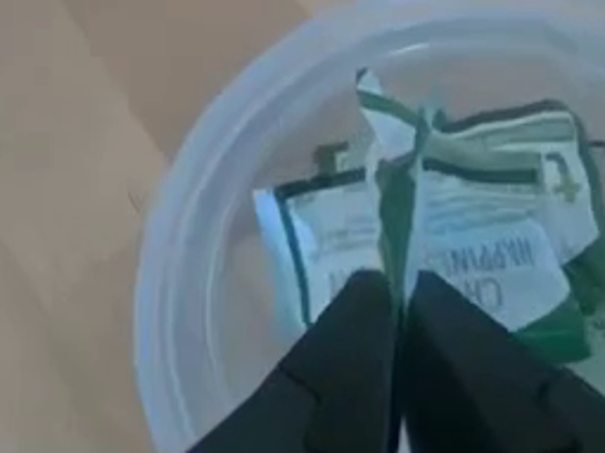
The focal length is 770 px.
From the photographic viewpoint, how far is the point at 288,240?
0.426 ft

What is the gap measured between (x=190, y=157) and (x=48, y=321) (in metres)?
0.081

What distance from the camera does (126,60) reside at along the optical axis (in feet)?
0.590

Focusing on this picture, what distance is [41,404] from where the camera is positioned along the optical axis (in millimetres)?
186

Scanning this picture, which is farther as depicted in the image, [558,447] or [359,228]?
[359,228]

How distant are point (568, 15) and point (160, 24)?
97 millimetres

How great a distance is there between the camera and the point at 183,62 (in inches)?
6.95

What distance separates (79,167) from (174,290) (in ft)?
0.229

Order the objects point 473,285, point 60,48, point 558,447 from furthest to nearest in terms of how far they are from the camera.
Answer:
point 60,48 → point 473,285 → point 558,447

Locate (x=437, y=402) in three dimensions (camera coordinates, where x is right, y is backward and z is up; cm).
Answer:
(1.4, -8.0, -1.8)

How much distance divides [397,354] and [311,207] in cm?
5.1

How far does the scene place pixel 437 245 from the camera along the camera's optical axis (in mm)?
123

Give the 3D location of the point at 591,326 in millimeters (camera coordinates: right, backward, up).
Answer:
(47, -125, -16)

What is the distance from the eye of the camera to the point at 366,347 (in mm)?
77

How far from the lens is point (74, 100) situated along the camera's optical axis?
183mm

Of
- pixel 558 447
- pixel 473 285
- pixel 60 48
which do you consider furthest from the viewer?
pixel 60 48

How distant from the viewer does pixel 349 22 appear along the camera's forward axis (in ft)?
0.397

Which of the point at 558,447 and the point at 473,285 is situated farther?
the point at 473,285

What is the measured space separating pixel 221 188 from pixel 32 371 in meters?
0.088

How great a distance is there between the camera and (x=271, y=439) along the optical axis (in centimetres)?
6.1

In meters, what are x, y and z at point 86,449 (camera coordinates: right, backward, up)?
(-0.050, -0.183, -0.052)

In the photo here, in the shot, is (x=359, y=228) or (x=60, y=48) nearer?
(x=359, y=228)

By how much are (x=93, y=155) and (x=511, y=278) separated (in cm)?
10.6
